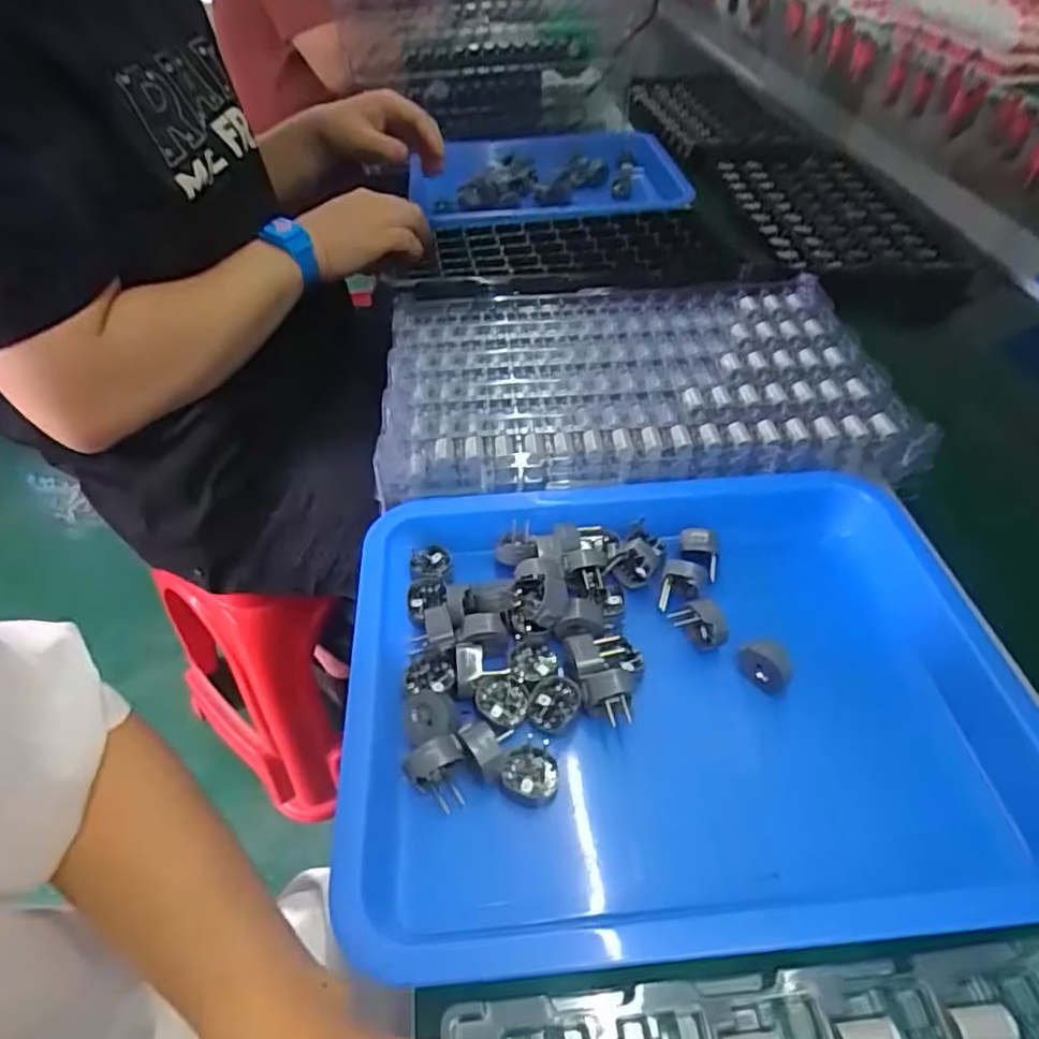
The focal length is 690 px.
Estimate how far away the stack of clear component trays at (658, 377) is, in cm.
52.8
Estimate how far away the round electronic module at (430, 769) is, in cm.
33.0
